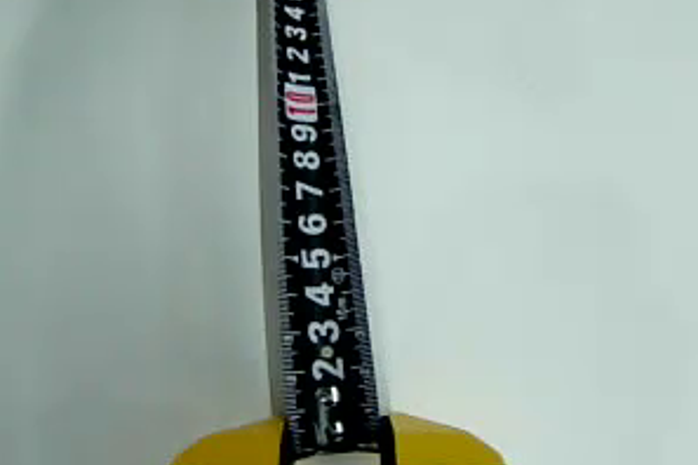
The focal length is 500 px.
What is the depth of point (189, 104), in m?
0.163
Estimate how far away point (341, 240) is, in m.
0.138
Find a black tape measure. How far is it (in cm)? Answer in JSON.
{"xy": [330, 407], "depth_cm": 11.6}
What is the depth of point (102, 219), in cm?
14.5
